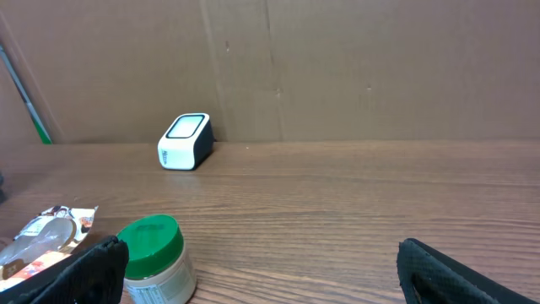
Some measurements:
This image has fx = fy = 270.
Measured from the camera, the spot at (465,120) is 20.9 in away.
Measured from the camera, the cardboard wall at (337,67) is 22.0 in away.
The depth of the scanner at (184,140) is 22.6 in.
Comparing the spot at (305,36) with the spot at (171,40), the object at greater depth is the spot at (171,40).
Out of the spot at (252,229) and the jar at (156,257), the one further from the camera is the spot at (252,229).
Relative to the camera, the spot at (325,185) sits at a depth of 18.3 in.
